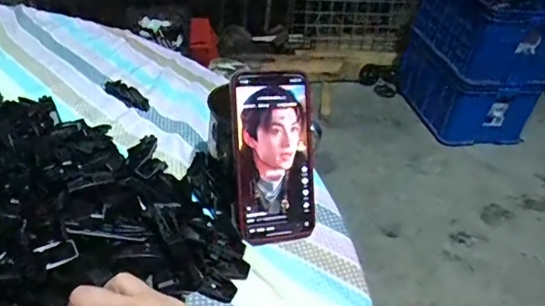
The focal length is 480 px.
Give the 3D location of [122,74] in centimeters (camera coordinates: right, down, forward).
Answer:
(-21.6, -11.4, 69.2)

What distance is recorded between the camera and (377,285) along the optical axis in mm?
1393

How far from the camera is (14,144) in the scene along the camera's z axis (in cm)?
42.8

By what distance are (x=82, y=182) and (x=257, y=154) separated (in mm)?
160

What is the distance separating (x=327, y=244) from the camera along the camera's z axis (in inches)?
18.33

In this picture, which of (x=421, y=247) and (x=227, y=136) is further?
(x=421, y=247)

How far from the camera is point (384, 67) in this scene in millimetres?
2740

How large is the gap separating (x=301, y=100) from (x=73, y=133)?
0.225 m

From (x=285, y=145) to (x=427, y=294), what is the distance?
1.249 m

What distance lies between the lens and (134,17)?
2.646 meters

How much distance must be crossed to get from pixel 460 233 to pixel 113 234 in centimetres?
164.6

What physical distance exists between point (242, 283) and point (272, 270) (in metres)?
0.031

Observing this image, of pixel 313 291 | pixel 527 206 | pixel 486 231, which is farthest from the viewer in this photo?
pixel 527 206

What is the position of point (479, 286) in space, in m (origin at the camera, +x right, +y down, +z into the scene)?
(0.699, 0.452, 1.620)

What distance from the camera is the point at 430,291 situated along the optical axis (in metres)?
1.562

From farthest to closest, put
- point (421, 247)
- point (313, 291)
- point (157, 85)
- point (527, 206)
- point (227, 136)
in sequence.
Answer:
1. point (527, 206)
2. point (421, 247)
3. point (157, 85)
4. point (227, 136)
5. point (313, 291)

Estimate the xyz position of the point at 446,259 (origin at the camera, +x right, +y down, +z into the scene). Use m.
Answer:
(0.594, 0.363, 1.635)

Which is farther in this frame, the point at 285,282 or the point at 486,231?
the point at 486,231

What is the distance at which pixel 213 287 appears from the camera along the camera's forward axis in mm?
404

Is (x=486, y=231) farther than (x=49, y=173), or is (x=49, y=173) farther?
(x=486, y=231)

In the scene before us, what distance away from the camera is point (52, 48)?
29.20 inches

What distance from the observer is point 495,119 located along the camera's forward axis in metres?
2.419

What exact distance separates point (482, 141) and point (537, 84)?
1.609ft
